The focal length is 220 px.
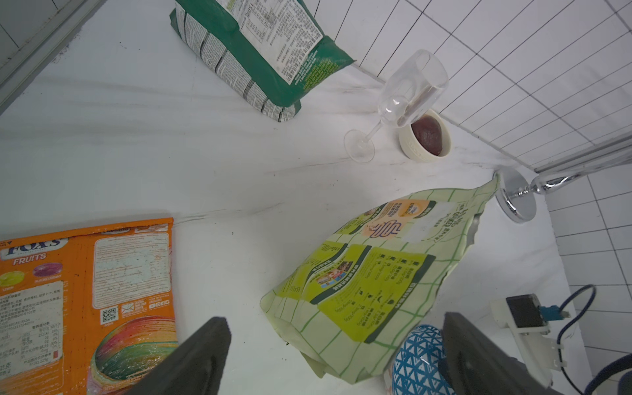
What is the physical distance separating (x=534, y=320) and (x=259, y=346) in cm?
32.7

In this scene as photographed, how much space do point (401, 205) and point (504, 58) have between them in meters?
0.480

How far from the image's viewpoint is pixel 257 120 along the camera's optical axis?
350 mm

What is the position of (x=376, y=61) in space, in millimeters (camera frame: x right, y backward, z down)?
(114, -494, -284)

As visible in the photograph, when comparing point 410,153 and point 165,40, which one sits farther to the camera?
point 410,153

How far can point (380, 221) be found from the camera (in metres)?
0.235

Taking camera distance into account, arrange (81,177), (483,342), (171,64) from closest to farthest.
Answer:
(483,342) < (81,177) < (171,64)

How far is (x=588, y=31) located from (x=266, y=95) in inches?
24.13

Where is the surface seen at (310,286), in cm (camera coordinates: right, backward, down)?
(-1.4, -21.1, 7.9)

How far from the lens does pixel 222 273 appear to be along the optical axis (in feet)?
0.889

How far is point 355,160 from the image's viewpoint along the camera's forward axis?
16.33 inches

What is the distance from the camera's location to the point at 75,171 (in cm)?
24.1

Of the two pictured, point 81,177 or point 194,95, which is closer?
point 81,177

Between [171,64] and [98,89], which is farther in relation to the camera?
[171,64]

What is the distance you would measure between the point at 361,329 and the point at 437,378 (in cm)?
22.1

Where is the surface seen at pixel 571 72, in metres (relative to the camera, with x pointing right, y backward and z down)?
(0.538, -0.483, -0.258)

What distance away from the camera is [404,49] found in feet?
1.548

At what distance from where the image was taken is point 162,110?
29.6cm

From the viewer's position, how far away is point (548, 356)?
253 millimetres

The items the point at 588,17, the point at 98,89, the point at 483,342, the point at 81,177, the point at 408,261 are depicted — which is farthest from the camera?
the point at 588,17

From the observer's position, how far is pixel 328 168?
383 millimetres

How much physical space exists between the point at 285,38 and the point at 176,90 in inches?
6.74

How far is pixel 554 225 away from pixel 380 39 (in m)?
0.721
